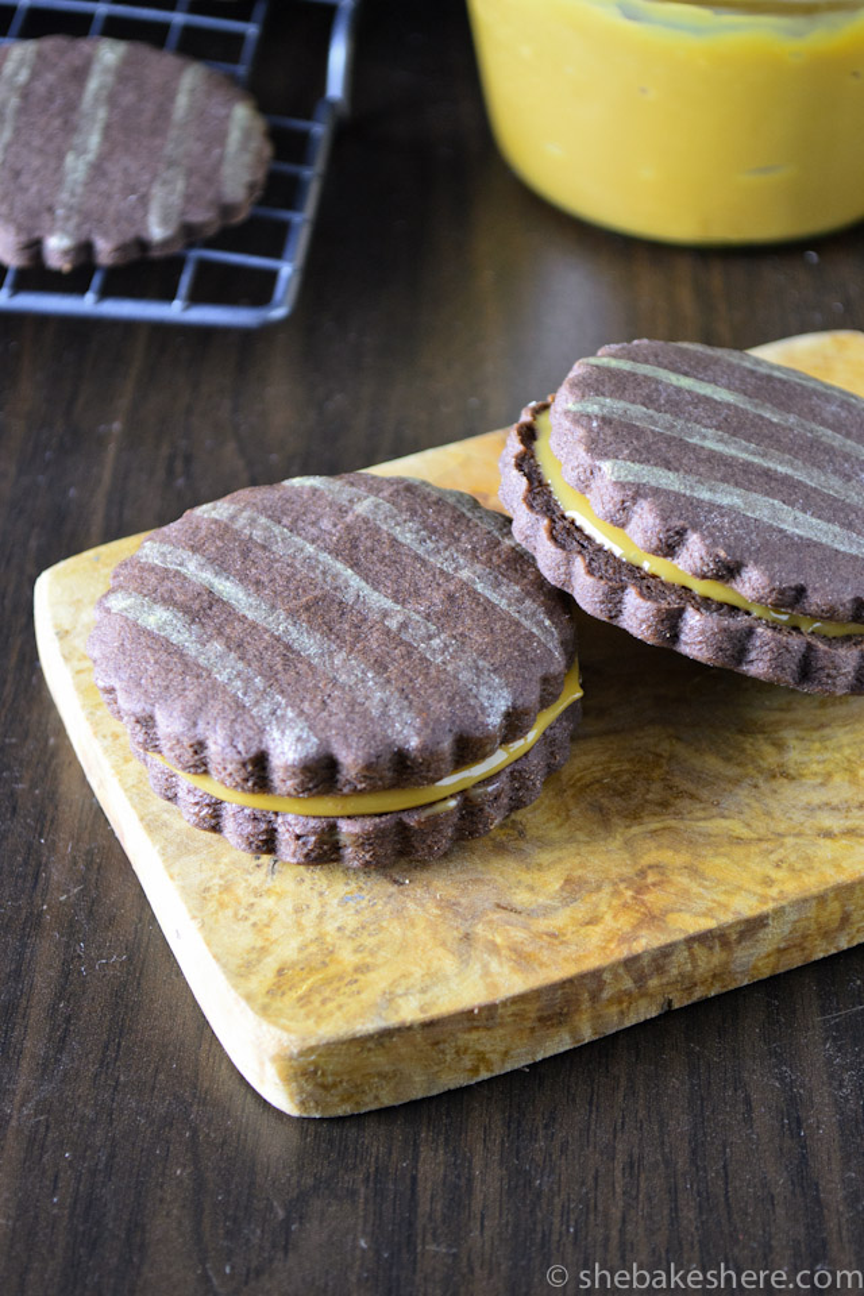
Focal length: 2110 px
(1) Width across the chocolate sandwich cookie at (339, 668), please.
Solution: Approximately 67 mm.
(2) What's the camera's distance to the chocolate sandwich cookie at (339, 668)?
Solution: It's about 281 mm away.
